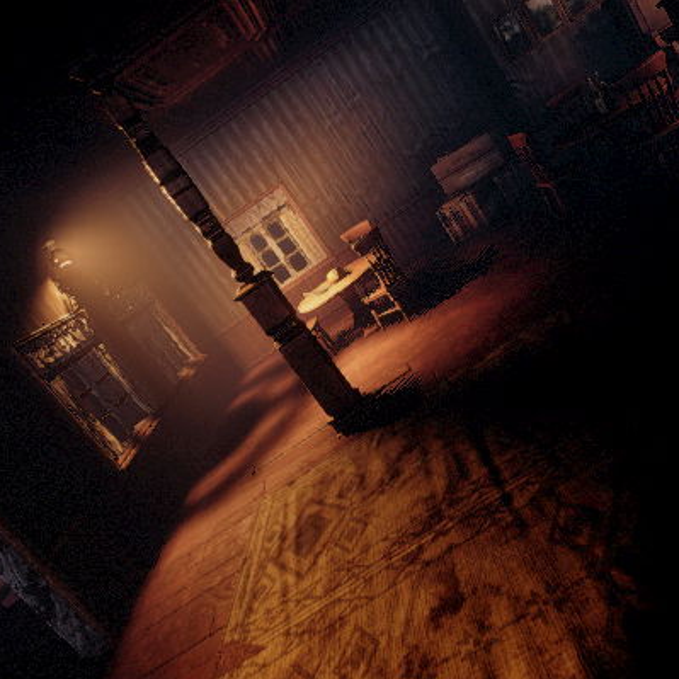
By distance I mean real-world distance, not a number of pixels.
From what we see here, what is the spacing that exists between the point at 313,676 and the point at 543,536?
4.53 feet

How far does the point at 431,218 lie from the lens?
9582mm

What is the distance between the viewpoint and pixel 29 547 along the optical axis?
442 cm

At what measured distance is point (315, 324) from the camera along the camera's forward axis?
24.8 ft

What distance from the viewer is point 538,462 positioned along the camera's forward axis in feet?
10.4

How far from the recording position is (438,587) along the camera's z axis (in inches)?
113

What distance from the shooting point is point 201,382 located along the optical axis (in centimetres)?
868

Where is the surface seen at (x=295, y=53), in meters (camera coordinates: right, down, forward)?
(-0.71, -4.65, 8.56)

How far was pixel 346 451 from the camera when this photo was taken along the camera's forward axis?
4865mm

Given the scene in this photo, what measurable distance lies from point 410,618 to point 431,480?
39.2 inches

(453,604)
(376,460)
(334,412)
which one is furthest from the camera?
(334,412)

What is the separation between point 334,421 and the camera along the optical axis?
5.21 metres

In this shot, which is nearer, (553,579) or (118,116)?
(553,579)

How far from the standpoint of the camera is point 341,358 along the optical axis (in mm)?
7372

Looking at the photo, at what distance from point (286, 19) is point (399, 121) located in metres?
2.97

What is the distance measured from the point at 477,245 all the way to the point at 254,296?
422cm

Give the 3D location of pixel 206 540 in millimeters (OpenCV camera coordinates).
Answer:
(-1203, 1819, 5222)

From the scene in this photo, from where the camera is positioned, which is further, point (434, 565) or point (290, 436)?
point (290, 436)

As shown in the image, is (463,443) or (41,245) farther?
(41,245)

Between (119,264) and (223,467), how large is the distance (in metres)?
3.91

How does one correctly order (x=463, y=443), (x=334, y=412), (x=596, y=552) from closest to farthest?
(x=596, y=552) < (x=463, y=443) < (x=334, y=412)

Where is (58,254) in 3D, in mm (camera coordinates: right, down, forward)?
(-3651, -1138, 7252)

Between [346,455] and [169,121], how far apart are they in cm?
563
